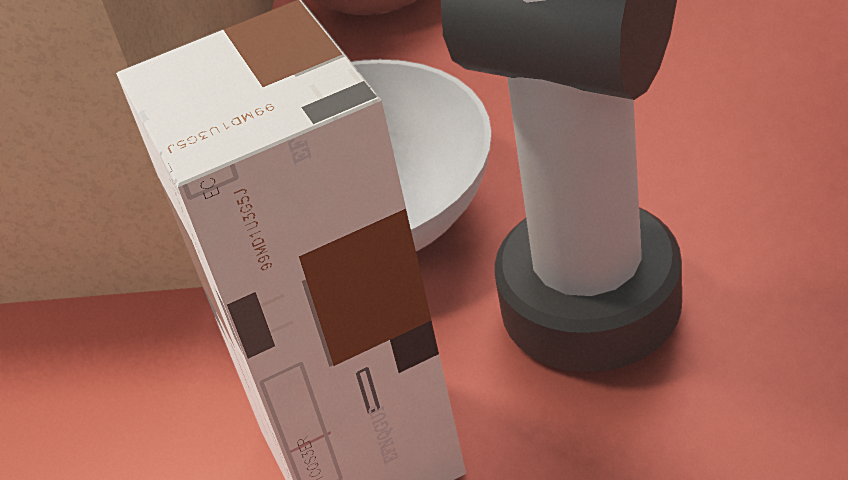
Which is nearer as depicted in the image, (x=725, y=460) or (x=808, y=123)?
(x=725, y=460)

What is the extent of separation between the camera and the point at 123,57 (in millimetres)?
547

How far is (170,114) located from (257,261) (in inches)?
2.18

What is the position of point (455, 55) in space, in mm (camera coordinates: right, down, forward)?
(12, -70, 480)

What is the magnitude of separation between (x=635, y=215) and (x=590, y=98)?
0.080 metres

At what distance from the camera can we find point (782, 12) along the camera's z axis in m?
0.735

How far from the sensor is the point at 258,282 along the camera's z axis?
42.3 centimetres

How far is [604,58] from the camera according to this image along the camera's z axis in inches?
17.52

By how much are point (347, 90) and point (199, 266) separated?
0.101 metres

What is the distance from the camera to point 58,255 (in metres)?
0.635

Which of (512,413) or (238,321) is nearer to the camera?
(238,321)

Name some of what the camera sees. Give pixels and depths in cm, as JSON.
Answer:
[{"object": "box", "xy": [302, 245], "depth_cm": 42.1}]

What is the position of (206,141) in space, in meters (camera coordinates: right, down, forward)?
(-0.068, -0.031, 0.397)

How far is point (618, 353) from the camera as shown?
1.830ft

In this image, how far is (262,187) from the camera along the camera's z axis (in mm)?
399

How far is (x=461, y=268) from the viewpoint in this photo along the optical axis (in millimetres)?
629

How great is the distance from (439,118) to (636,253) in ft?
0.535

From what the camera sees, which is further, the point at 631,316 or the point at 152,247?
the point at 152,247
